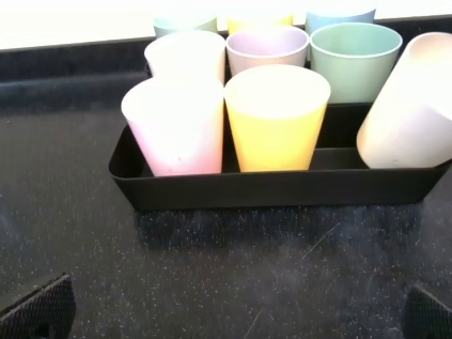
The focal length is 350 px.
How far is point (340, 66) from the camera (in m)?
0.296
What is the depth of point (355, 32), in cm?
33.3
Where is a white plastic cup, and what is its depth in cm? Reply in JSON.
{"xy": [435, 116], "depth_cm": 20.7}
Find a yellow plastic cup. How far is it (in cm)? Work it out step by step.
Position in the image: (276, 94)
Edges: (276, 65), (281, 170)
Apparent size = √((281 − 276)² + (170 − 65)²) = 105 px
Physical size ≈ 8.5 cm
Depth = focal length × physical size ÷ apparent size = 350 × 8.5 ÷ 105 = 28.3 cm
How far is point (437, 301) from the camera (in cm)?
8.1
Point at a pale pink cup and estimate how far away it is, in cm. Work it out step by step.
Position in the image: (171, 107)
Edges: (172, 78), (174, 174)
Apparent size = √((174 − 172)² + (174 − 78)²) = 96 px
Physical size ≈ 7.8 cm
Depth = focal length × physical size ÷ apparent size = 350 × 7.8 ÷ 96 = 28.4 cm
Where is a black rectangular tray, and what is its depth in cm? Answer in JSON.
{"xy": [340, 182], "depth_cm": 25.7}
